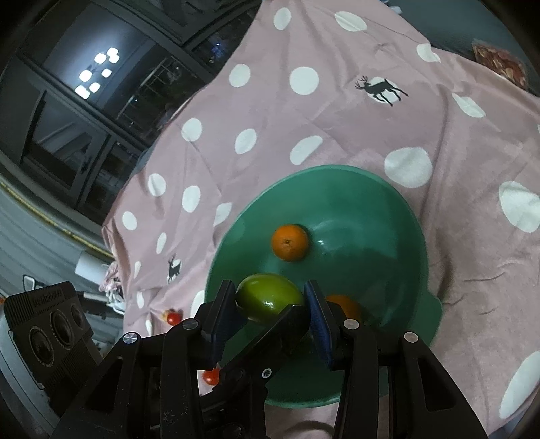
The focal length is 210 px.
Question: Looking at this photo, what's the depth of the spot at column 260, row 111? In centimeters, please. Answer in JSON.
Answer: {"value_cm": 42.4}

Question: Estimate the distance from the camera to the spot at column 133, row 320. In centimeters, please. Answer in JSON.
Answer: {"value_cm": 48.7}

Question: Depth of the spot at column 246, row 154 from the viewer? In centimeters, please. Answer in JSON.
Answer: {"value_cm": 43.1}

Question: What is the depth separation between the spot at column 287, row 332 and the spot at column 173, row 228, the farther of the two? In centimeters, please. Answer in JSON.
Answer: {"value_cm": 44.6}

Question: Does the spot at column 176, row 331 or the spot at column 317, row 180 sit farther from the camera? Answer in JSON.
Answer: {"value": "spot at column 317, row 180"}

